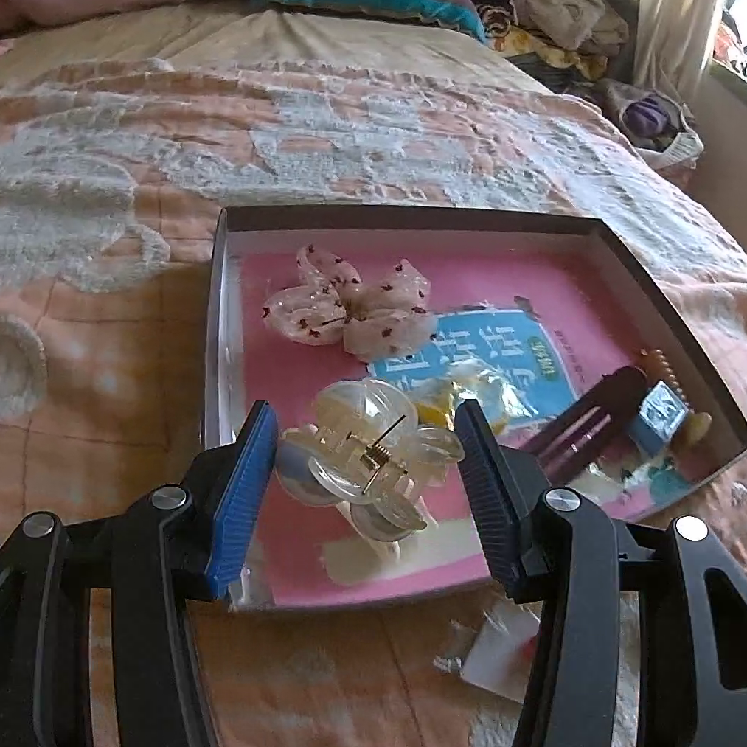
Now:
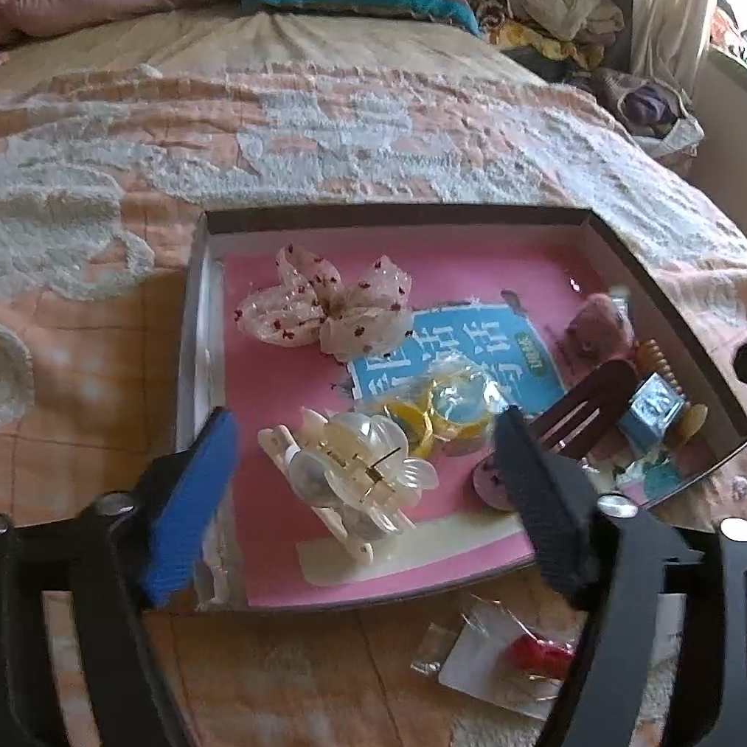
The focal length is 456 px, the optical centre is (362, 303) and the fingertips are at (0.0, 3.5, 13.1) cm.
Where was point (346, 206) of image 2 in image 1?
[364, 207]
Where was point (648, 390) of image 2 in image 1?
[655, 397]
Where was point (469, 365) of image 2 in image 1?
[486, 369]
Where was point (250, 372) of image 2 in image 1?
[273, 370]
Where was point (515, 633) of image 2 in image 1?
[533, 630]
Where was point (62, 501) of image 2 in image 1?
[77, 497]
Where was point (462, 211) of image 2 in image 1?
[476, 216]
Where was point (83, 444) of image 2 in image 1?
[98, 439]
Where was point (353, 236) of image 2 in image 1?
[372, 238]
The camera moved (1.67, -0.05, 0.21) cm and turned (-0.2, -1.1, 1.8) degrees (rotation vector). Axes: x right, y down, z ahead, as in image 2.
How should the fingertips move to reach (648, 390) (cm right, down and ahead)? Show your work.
Same point in image 1: (655, 397)
Lens distortion: too large to triangulate
Estimated depth ≈ 22.2 cm
Right of the camera ≈ 16.5 cm
Down from the camera ≈ 5.1 cm
From the fingertips = (right, down, depth) - fingertips = (16.5, 5.1, 22.2) - (0.0, 3.5, 13.1) = (16.5, 1.6, 9.1) cm
Would closing now pinch that exact spot? no
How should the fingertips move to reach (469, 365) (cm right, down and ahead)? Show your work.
Same point in image 1: (486, 369)
Lens distortion: too large to triangulate
Estimated depth ≈ 23.3 cm
Right of the camera ≈ 5.6 cm
Down from the camera ≈ 3.3 cm
From the fingertips = (right, down, depth) - fingertips = (5.6, 3.3, 23.3) - (0.0, 3.5, 13.1) = (5.6, -0.2, 10.2) cm
Would closing now pinch that exact spot? no
